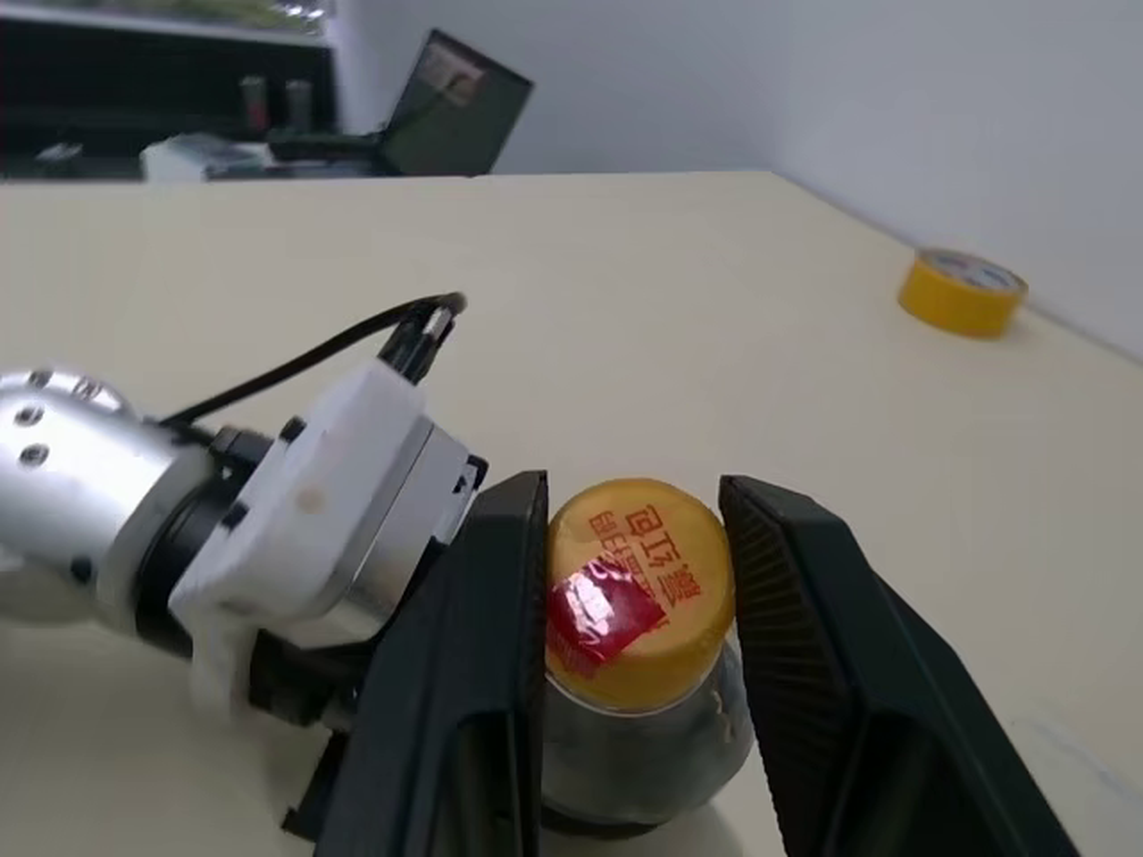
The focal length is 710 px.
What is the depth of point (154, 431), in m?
0.18
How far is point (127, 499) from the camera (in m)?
0.16
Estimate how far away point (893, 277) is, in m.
0.59
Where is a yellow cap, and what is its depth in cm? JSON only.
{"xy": [652, 643], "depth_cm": 8.8}
